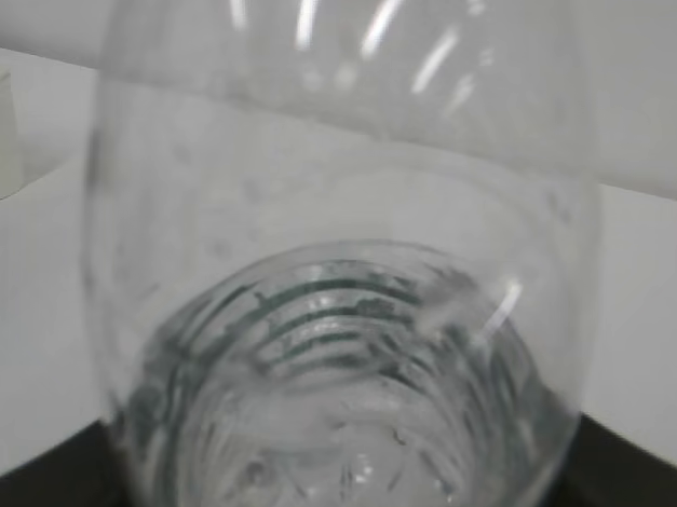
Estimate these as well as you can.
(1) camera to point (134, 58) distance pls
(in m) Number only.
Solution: 0.447
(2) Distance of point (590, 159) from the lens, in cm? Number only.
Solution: 43.9
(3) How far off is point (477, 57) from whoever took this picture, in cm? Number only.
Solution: 38.9
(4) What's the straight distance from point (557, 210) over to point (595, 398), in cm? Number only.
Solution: 15.9
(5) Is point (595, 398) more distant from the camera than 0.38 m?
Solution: no
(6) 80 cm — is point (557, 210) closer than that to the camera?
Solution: yes
